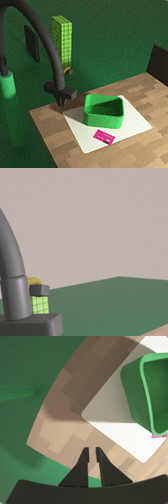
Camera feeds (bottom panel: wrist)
<question>Is the gripper more to the left than the bin at x=161, y=390 is? Reply YES or NO.</question>
<answer>YES.</answer>
<question>Would moving the gripper 40 mm in its pointing direction leave it still before the bin at x=161, y=390? Reply YES or NO.</question>
<answer>YES.</answer>
<question>vertical distance from gripper axis to the bin at x=161, y=390 (end-effector frame)? In millimeters, please.</question>
<answer>up by 104</answer>
